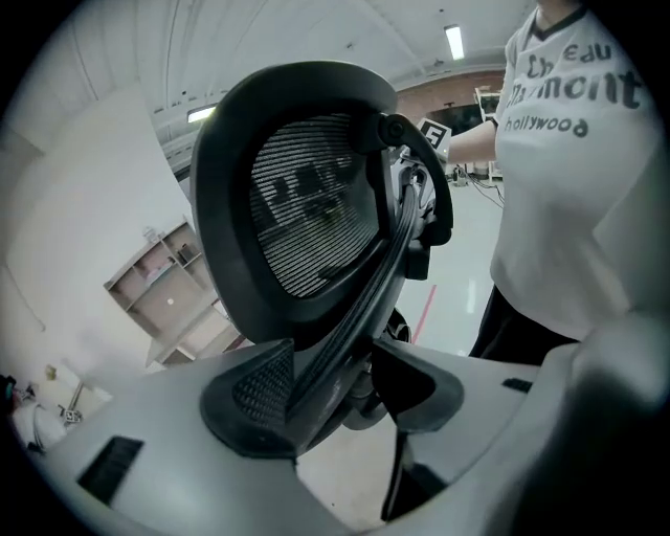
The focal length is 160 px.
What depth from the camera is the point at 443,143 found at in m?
0.245

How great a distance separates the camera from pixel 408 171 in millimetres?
313
